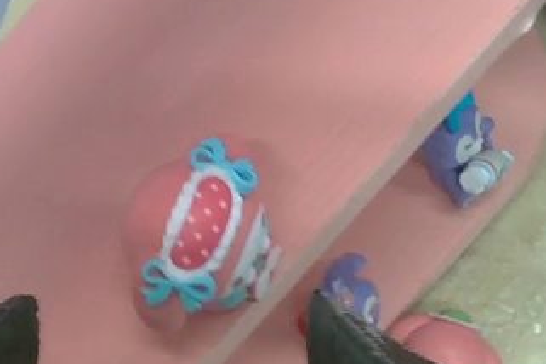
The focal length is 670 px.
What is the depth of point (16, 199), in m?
0.273
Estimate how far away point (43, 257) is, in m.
0.259
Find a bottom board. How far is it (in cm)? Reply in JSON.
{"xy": [410, 235], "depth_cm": 36.5}
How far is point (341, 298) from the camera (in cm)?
31.2
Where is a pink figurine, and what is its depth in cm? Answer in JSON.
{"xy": [203, 252], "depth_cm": 17.4}
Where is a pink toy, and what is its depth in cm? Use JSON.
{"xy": [448, 339], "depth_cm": 33.6}
